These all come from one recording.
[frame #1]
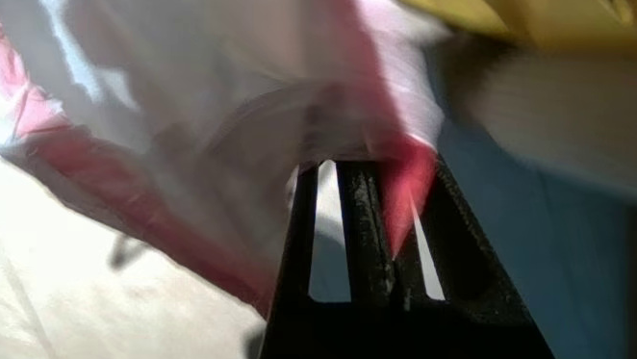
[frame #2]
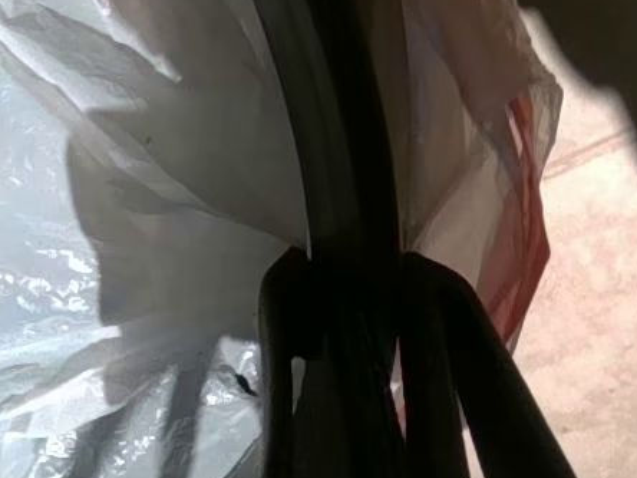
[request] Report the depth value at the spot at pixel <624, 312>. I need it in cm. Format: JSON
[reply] {"estimate_cm": 45.0}
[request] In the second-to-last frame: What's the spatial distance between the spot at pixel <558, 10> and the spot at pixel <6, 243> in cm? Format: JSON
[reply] {"estimate_cm": 57.7}
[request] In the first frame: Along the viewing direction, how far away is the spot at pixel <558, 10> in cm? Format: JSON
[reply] {"estimate_cm": 48.8}
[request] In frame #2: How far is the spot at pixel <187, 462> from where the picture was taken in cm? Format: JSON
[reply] {"estimate_cm": 17.7}
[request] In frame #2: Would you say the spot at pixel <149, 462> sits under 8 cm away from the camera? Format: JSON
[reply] {"estimate": false}
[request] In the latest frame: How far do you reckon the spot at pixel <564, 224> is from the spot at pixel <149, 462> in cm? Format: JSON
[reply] {"estimate_cm": 29.6}
